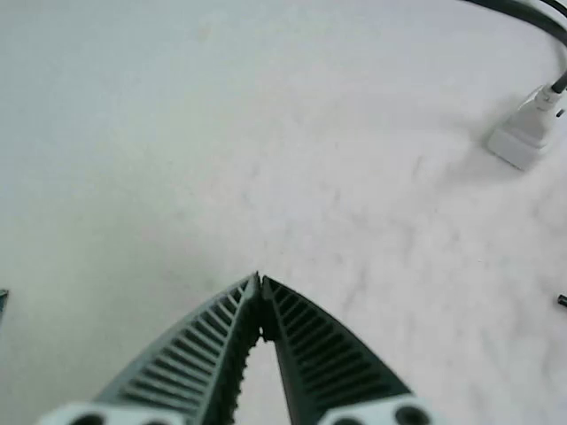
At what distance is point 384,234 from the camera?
0.203m

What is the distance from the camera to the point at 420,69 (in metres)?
0.243

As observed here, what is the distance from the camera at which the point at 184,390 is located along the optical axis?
0.263ft

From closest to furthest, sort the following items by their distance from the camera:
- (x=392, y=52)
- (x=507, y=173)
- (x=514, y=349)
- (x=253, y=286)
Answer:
(x=253, y=286) → (x=514, y=349) → (x=507, y=173) → (x=392, y=52)

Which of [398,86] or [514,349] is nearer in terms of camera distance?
[514,349]

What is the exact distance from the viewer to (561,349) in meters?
0.174

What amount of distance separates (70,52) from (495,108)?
0.275 metres

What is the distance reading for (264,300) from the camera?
0.380ft

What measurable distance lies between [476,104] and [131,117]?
0.204 m

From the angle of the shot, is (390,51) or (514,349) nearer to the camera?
(514,349)

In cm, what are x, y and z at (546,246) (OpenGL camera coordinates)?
(12.9, -1.9, -19.2)

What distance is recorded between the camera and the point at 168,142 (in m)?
0.241

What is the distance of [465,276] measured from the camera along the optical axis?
0.191 metres

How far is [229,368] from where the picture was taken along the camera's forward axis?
88 millimetres

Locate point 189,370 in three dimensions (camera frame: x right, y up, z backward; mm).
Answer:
(-18, -34, -84)

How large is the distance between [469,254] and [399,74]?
0.377ft

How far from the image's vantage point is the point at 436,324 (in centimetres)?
18.4

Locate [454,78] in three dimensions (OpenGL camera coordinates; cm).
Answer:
(10.5, 7.6, -23.7)

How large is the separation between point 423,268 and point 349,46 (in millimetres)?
148

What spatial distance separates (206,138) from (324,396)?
0.605 feet

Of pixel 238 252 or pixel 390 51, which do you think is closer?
pixel 238 252

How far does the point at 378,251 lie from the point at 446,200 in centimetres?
4.5

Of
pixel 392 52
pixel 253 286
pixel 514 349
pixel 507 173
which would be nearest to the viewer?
pixel 253 286
